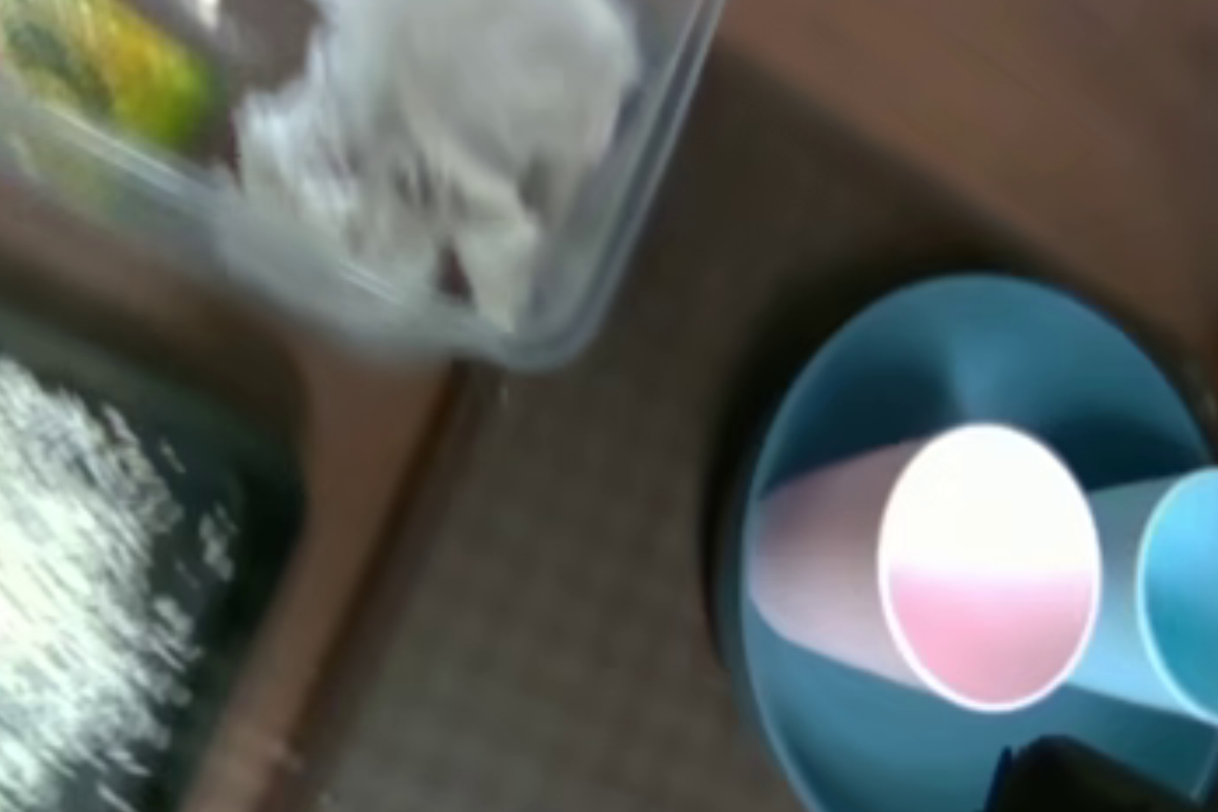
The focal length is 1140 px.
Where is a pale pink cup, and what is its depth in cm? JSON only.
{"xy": [876, 579], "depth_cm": 29.5}
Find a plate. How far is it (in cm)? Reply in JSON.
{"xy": [978, 348], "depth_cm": 39.5}
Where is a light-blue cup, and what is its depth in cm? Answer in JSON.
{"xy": [1209, 614], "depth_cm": 35.9}
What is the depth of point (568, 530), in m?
0.36
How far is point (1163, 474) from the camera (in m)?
0.40
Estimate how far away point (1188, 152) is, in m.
0.48
